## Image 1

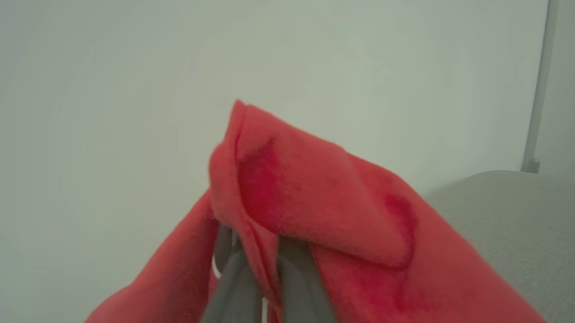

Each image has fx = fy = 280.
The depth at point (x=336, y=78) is 479 mm.
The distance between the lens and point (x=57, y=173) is 325 mm.
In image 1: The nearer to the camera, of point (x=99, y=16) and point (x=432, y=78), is point (x=99, y=16).
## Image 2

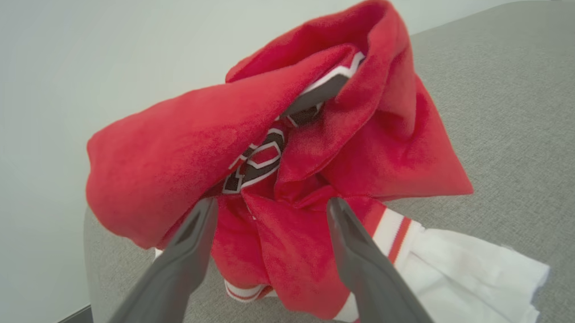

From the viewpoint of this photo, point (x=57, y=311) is 482 mm away.
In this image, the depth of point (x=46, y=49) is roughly 329 mm.
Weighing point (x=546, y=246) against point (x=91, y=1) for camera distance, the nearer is point (x=546, y=246).
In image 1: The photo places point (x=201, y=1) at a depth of 367 mm.
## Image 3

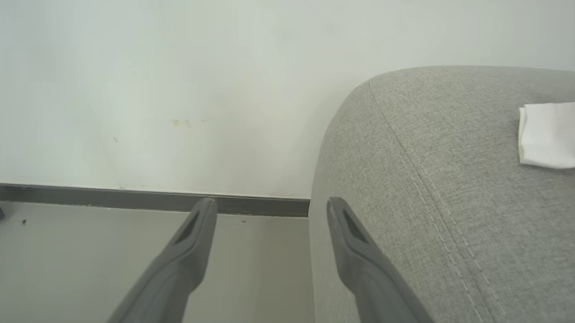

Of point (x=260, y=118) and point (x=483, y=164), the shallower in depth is point (x=483, y=164).
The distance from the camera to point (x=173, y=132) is 493 mm.
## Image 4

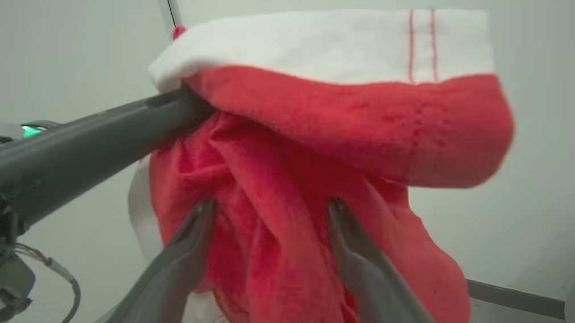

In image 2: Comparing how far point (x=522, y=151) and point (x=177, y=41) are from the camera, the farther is point (x=177, y=41).
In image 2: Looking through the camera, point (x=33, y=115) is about 347 mm away.
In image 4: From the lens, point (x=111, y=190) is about 662 mm away.
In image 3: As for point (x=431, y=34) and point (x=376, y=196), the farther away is point (x=431, y=34).
